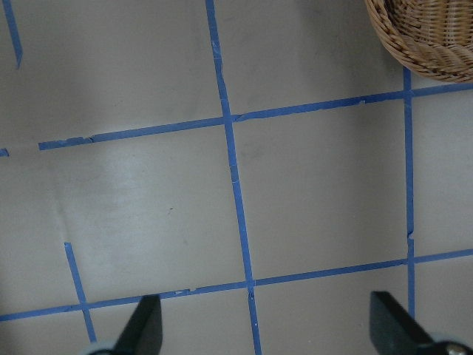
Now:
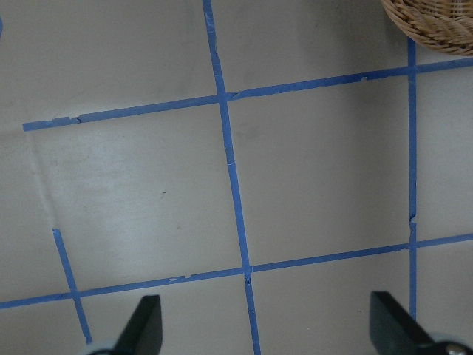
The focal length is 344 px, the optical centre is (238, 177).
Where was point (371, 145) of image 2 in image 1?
[369, 164]
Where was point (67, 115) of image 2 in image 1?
[81, 135]
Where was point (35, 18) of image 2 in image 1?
[53, 46]
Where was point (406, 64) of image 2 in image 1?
[402, 88]
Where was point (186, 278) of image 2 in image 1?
[191, 291]
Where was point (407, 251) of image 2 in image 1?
[405, 266]
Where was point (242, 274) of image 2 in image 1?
[246, 288]
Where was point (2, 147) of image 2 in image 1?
[19, 165]
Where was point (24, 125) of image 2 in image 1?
[40, 144]
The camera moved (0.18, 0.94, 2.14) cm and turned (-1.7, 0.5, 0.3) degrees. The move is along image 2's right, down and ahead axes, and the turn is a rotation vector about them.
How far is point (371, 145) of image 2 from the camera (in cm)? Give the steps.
In image 1: (369, 164)
Lens distortion: small
Without the rotation = (369, 164) rotated by (1.7, -0.5, -0.3) degrees = (366, 153)
Disparity in y = 153 - 145 = 8 px, too small to triangulate
Depth by eye ~ 44.4 cm
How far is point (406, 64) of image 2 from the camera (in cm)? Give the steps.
In image 1: (402, 88)
Lens distortion: small
Without the rotation = (402, 88) rotated by (1.7, -0.5, -0.3) degrees = (399, 77)
Disparity in y = 77 - 64 = 13 px
Pixels from centre = 77 - 177 = -100 px
Depth = (focal length * move down - pixels from centre * move ahead) / disparity = (344 * 0.94 - (-100) * 2.14) / 13 = (323.36 - (-214)) / 13 = 537.36 / 13 = 41.3 cm
